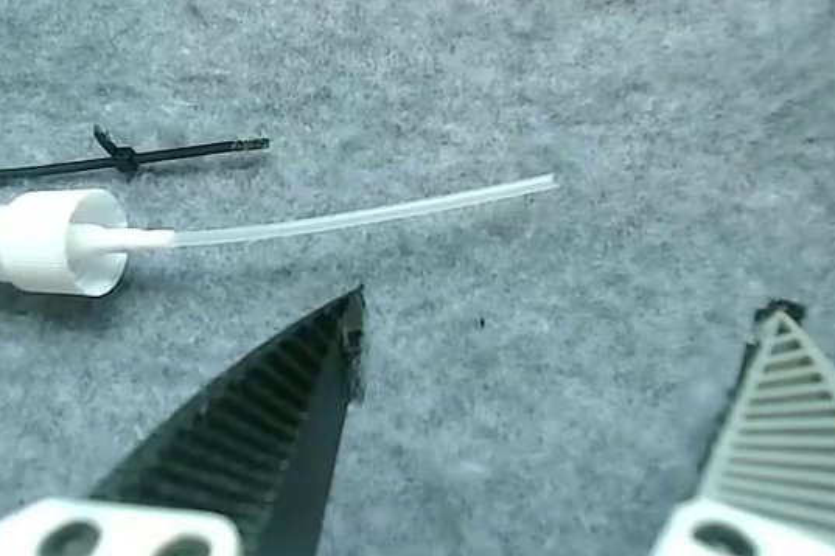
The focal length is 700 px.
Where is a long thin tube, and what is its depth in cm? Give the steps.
Position in the image: (535, 185)
Edges: (171, 244), (555, 184)
Size in pixels = √((555 − 171)² + (244 − 184)²) = 389 px
Real size ≈ 8.5 cm
Distance = focal length × real size / size in pixels = 700 × 8.5 / 389 = 15.3 cm
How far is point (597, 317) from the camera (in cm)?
14.4
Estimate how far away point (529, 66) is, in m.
0.156
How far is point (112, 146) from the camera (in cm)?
16.2
